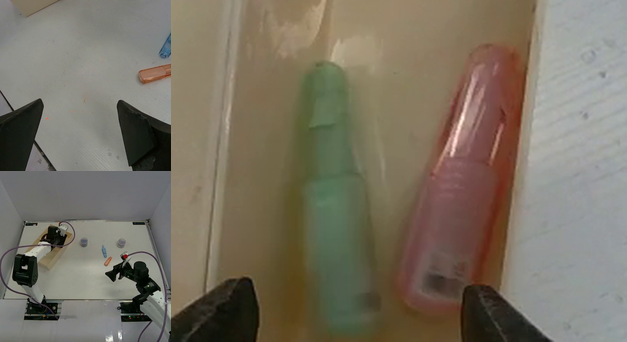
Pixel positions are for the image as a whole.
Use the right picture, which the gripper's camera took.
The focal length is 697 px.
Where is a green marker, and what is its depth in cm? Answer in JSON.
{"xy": [337, 214], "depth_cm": 22.2}
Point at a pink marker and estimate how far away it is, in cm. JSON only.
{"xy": [456, 203], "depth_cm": 21.3}
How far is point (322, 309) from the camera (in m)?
0.226
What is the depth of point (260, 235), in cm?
19.7
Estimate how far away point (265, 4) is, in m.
0.180
